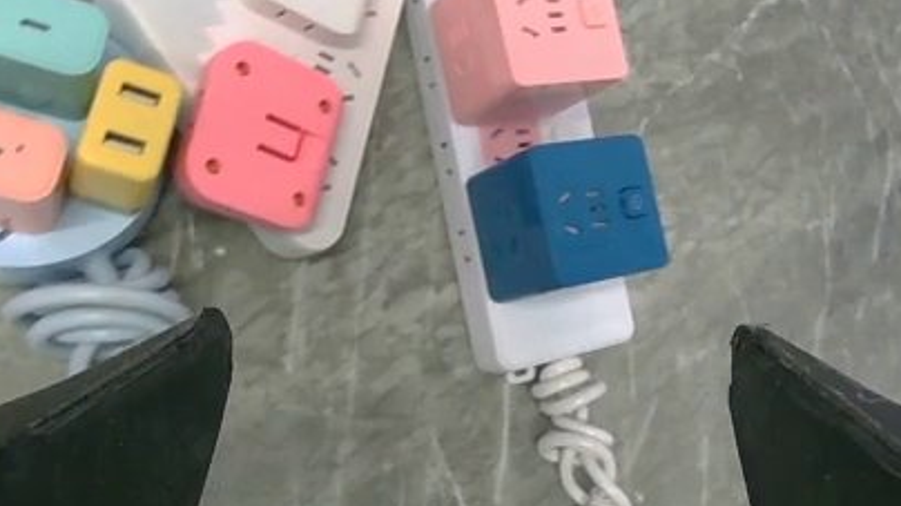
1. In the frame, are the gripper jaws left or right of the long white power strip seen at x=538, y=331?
Left
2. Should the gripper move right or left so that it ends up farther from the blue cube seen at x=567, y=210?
Left
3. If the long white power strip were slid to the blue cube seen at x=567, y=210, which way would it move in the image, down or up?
Up
